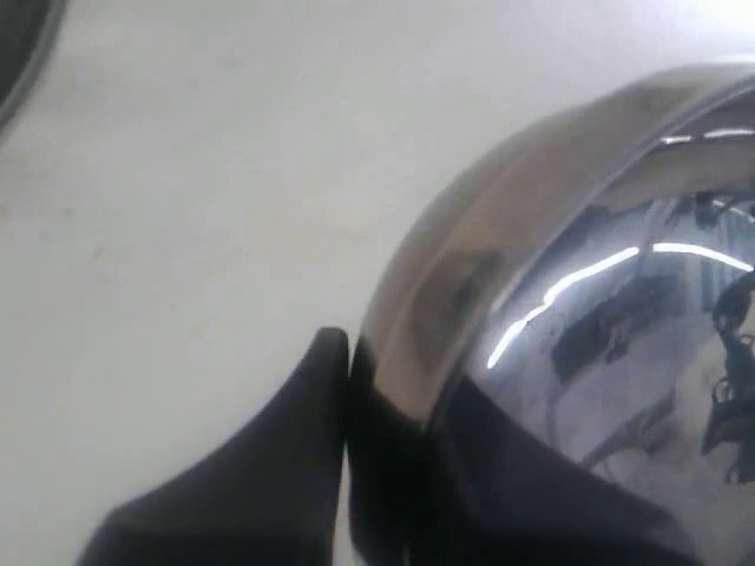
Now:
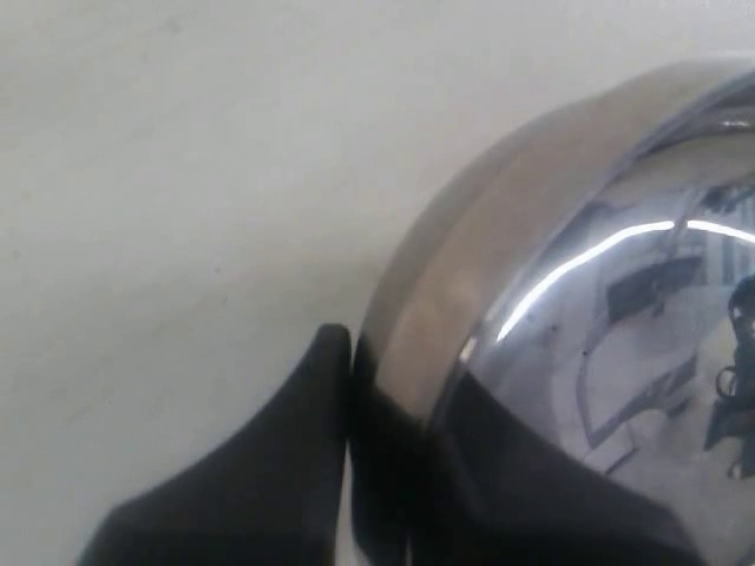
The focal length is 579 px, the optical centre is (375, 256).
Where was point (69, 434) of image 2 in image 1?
[148, 356]
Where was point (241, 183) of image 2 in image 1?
[265, 182]
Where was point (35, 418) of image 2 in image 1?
[126, 342]
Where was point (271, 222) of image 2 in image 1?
[285, 209]
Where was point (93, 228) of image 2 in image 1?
[169, 209]
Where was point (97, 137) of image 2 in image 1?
[173, 149]
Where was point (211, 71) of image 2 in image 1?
[245, 108]
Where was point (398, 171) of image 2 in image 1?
[369, 177]
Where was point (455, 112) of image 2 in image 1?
[406, 138]
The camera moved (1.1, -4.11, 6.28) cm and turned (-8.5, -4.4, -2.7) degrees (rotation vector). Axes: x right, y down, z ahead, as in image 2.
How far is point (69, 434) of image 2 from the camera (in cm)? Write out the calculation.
Same point in image 1: (148, 356)
Lens distortion: small
With the camera's turn undone = (148, 356) rotated by (8.5, 4.4, 2.7) degrees = (198, 258)
Disparity in y = 258 - 434 = -176 px
Pixels from centre = 258 - 256 = 2 px
Depth = (focal length * move down - pixels from centre * move ahead) / disparity = (579 * (-4.11) - 2 * 6.28) / (-176) = (-2379.69 - 12.56) / (-176) = -2392.25 / (-176) = 13.6 cm
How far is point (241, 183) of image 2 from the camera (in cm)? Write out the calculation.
Same point in image 1: (265, 182)
Lens distortion: small
With the camera's turn undone = (265, 182) rotated by (8.5, 4.4, 2.7) degrees = (314, 90)
Disparity in y = 90 - 183 = -93 px
Pixels from centre = 90 - 256 = -166 px
Depth = (focal length * move down - pixels from centre * move ahead) / disparity = (579 * (-4.11) - (-166) * 6.28) / (-93) = (-2379.69 - (-1042.48)) / (-93) = -1337.21 / (-93) = 14.4 cm
